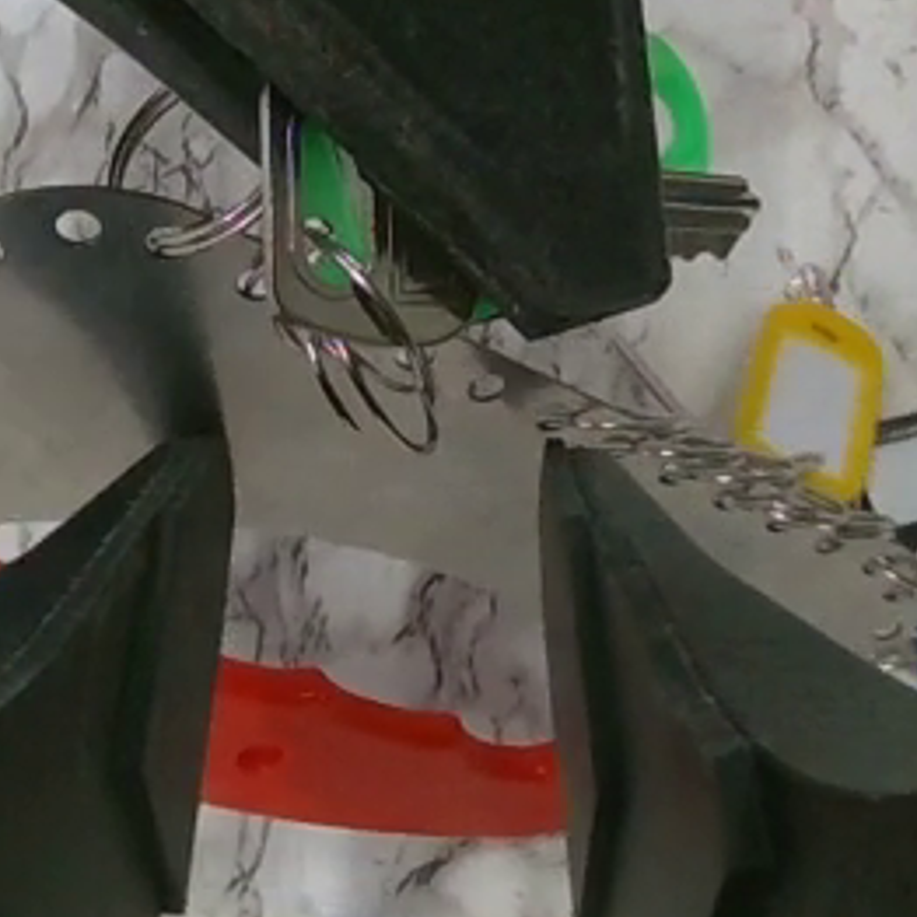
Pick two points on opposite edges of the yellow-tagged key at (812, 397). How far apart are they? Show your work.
Physical size ≈ 2.1 cm
Opposite edges: (748, 384), (878, 411)
Apparent size = sqrt((878 - 748)^2 + (411 - 384)^2) = 133 px
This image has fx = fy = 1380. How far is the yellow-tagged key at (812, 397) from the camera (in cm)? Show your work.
Depth = focal length * physical size / apparent size = 1380 * 2.1 / 133 = 21.8 cm
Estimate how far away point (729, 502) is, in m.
0.180
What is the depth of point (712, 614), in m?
0.096
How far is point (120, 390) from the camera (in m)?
0.152
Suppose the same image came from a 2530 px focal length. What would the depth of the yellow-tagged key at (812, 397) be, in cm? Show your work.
Depth = focal length * physical size / apparent size = 2530 * 2.1 / 133 = 39.9 cm
